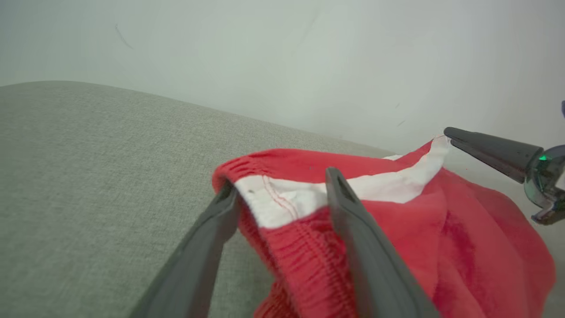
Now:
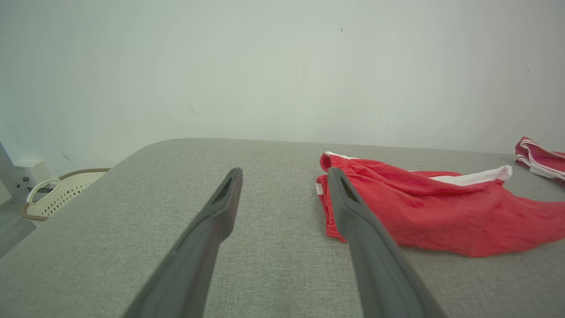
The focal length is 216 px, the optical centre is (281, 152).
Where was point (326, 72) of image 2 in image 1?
[347, 25]
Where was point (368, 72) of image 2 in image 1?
[404, 43]
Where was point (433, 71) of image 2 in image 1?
[480, 65]
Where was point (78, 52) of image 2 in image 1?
out of view
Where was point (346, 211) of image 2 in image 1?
on the gripper
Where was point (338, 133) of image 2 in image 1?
[337, 121]
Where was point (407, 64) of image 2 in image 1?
[455, 47]
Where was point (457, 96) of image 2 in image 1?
[491, 106]
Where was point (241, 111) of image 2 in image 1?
[202, 55]
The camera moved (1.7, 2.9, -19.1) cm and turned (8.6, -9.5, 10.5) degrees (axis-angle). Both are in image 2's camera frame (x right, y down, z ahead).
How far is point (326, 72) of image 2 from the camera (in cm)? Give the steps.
Match in image 1: (347, 25)
Lens distortion: small
Corrected for the turn = (347, 25) rotated by (-8.6, 9.5, -10.5) degrees = (360, 47)
Shift in x = 360 - 326 = 34 px
Pixels from centre = 360 - 281 = 79 px
Depth = (focal length * move right - pixels from centre * move ahead) / shift = (216 * 1.7 - 79 * (-19.1)) / 34 = (367.2 - (-1508.9)) / 34 = 1876.1 / 34 = 55.2 cm
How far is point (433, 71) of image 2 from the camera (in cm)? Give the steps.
Match in image 1: (480, 65)
Lens distortion: too large to triangulate
Depth by eye ≈ 54.0 cm
